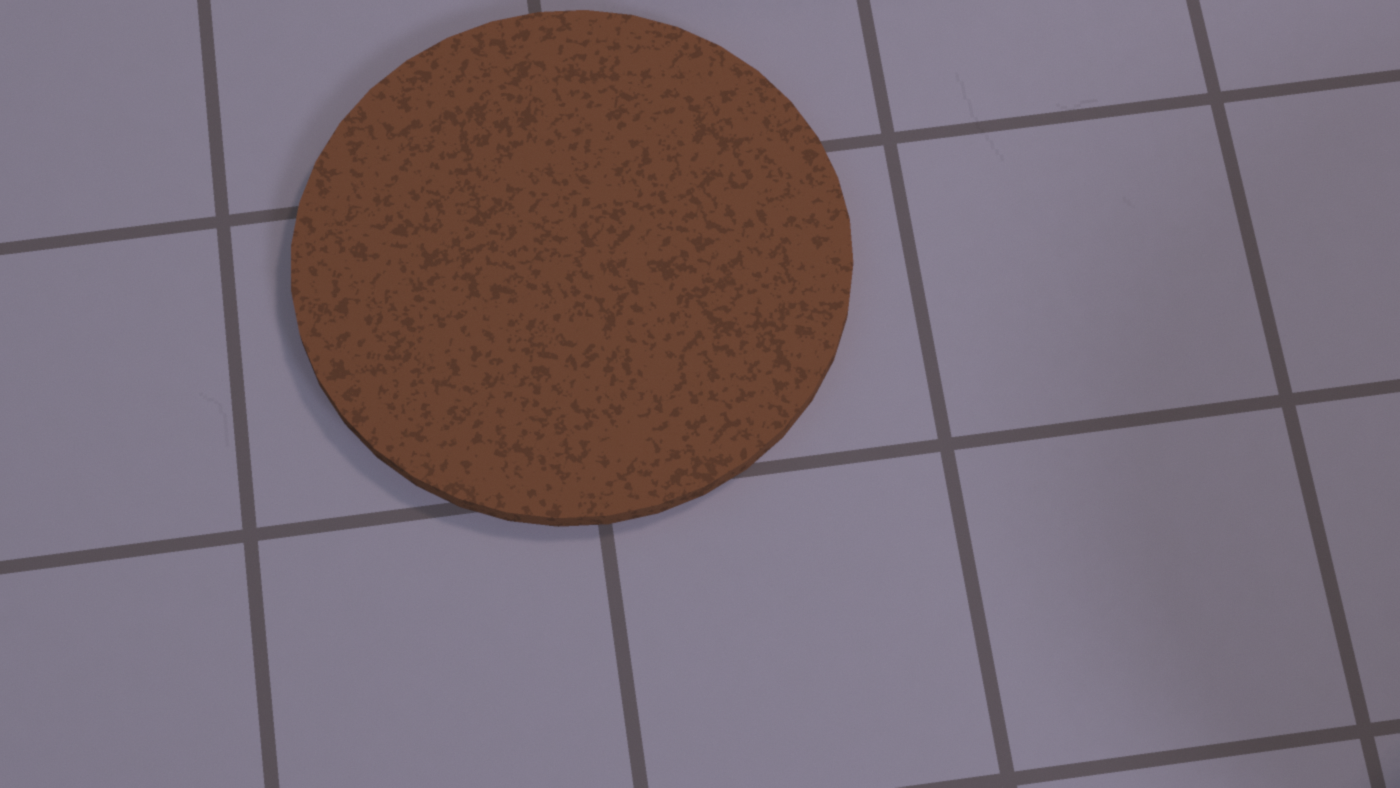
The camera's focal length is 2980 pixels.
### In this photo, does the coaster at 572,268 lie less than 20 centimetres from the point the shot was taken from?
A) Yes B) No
B

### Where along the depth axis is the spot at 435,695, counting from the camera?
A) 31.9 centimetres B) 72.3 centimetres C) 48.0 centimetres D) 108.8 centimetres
C

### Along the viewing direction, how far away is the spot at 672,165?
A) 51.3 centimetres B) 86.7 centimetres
A

